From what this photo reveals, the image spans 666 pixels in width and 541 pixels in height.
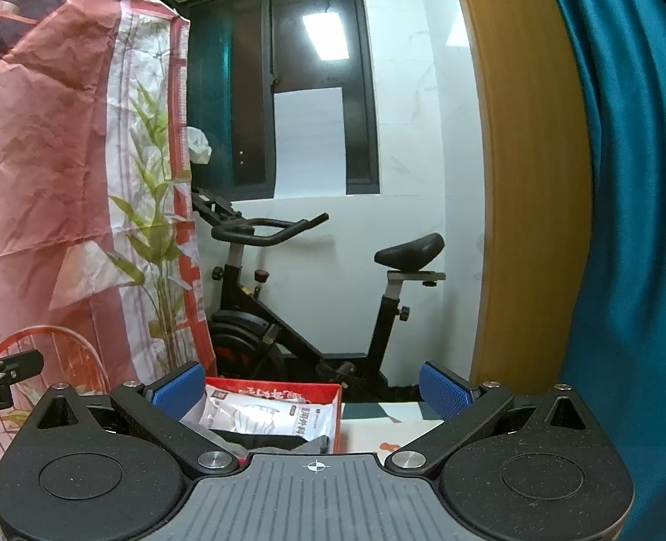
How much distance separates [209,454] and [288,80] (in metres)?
1.65

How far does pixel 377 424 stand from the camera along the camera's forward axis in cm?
66.2

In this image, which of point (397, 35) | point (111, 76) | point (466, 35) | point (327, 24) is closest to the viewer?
point (111, 76)

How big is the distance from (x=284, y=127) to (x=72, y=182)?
109.4cm

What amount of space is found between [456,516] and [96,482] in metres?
0.07

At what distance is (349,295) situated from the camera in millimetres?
1395

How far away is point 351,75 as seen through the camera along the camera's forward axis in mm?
1349

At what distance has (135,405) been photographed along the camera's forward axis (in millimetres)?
73

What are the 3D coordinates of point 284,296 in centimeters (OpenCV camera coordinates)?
(-21.0, 11.3, 142.8)

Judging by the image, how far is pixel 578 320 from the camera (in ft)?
1.49

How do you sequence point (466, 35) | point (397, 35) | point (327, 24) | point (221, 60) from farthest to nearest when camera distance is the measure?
point (221, 60) → point (327, 24) → point (397, 35) → point (466, 35)

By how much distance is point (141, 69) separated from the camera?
0.67 metres

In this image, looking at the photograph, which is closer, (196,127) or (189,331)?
(189,331)

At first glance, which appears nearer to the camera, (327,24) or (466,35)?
(466,35)

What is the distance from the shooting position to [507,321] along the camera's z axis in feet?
2.44

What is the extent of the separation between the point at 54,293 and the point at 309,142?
123.2 centimetres

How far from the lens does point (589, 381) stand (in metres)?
0.40

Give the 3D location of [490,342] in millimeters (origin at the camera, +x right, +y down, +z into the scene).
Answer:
(405, 180, 761)

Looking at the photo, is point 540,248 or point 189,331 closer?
point 540,248

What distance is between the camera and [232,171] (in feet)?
5.08

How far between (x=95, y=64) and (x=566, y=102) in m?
1.14

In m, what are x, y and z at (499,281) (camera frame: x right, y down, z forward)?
(0.405, 0.024, 0.725)

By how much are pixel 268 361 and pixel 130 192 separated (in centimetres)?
76.9
